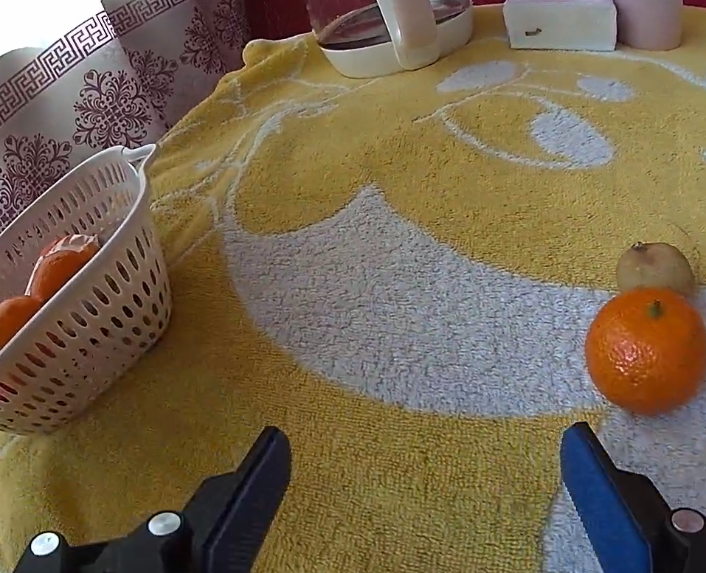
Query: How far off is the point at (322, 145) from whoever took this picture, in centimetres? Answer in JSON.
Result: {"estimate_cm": 29.3}
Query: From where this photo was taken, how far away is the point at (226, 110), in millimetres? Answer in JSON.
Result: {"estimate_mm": 402}
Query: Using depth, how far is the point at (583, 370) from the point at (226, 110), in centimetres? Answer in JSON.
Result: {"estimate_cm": 38.7}
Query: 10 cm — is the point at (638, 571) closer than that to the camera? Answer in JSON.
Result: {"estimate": true}
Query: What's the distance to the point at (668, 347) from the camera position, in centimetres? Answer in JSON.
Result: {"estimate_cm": 10.1}
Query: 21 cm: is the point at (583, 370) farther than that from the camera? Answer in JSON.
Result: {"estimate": false}
